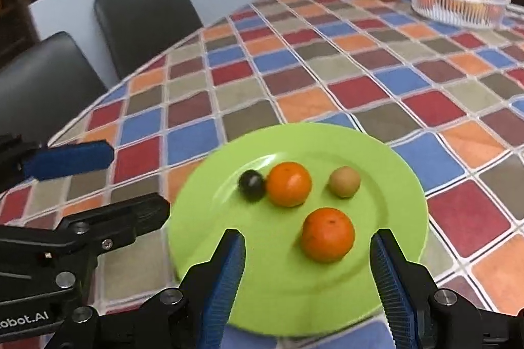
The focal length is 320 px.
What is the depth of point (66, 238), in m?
0.088
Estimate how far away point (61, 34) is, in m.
0.642
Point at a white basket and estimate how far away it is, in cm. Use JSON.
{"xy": [435, 4], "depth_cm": 62.4}
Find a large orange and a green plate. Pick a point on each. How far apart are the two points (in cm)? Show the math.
Large orange: pixel (327, 236), depth ~ 22.1 cm
Green plate: pixel (290, 294), depth ~ 21.0 cm
Difference in the image plane ~ 4.9 cm
Depth difference = 22.1 - 21.0 = 1.1 cm
Distance = sqrt(difference in the image plane**2 + depth difference**2) = sqrt(4.9**2 + 1.1**2) = 5.0 cm
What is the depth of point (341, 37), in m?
0.564
